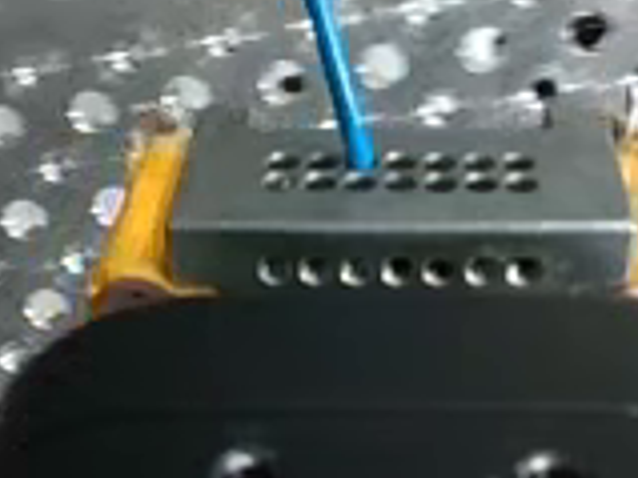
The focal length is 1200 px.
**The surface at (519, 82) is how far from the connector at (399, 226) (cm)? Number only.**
12.1

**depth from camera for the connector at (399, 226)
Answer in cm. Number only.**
11.9

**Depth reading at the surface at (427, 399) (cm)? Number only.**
8.3

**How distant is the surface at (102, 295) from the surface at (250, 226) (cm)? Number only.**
1.8

